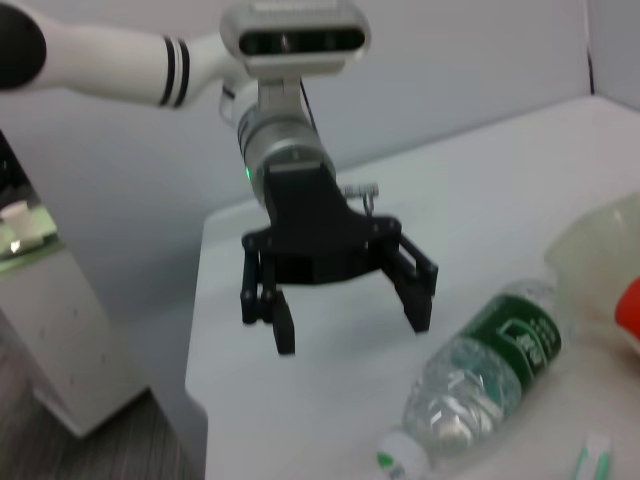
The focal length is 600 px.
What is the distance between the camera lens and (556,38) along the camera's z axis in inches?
33.73

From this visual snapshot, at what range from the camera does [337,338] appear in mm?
547

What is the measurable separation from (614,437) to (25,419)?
178.3 centimetres

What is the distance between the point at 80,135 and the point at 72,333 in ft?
2.76

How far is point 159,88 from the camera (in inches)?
18.66

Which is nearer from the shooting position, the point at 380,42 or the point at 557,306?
the point at 557,306

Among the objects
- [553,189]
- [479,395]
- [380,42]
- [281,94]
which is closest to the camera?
[479,395]

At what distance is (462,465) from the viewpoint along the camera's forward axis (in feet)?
1.29

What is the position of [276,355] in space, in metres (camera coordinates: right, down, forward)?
(-0.046, 0.104, 0.551)

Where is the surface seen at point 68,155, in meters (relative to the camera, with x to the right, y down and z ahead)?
(-0.353, -0.118, 0.835)

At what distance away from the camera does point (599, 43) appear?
0.84 m

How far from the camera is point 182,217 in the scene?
0.90 m

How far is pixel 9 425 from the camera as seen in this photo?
1761 millimetres

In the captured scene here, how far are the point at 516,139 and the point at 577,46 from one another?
0.18 metres

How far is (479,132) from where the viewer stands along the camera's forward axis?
87.8 cm

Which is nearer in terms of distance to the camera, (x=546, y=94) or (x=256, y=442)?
(x=256, y=442)

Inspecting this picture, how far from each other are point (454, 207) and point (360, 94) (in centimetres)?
25.0

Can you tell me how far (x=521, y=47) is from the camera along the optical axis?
0.86 m

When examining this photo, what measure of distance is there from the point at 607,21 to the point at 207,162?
22.51 inches

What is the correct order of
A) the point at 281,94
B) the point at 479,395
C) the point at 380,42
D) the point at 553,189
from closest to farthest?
the point at 479,395 < the point at 281,94 < the point at 553,189 < the point at 380,42

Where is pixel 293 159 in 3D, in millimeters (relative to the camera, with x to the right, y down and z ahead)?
(-24, -59, 432)

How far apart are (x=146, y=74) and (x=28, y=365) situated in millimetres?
1370

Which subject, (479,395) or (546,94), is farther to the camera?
(546,94)
